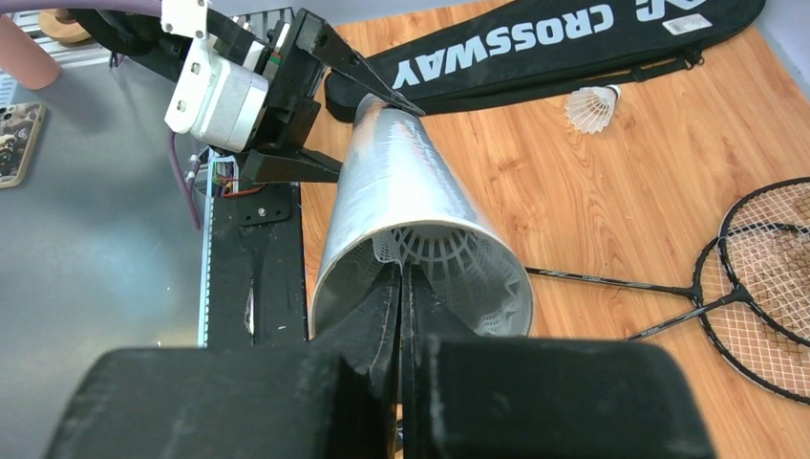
I'm wondering whether the shuttlecock @ x=591, y=100 is less wide than 3 centimeters. Write 1 for yes and 0 for no.
0
Judging from the image, how far is the shuttlecock @ x=591, y=100 from the racket bag @ x=541, y=48?
around 11.9 centimeters
Along the viewing direction, how far away is the shuttlecock @ x=591, y=100?
around 57.2 centimeters
